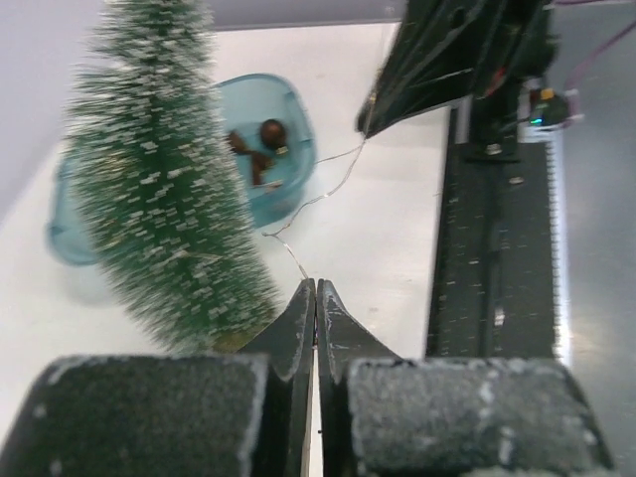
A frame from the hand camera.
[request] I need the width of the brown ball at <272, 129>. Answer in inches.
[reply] About 1.5 inches across.
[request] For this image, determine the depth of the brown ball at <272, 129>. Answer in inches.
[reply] Looks like 22.7 inches.
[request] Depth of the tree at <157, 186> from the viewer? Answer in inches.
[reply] 8.0 inches from the camera.
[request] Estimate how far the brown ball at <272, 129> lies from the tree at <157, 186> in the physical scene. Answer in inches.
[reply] My estimate is 15.6 inches.
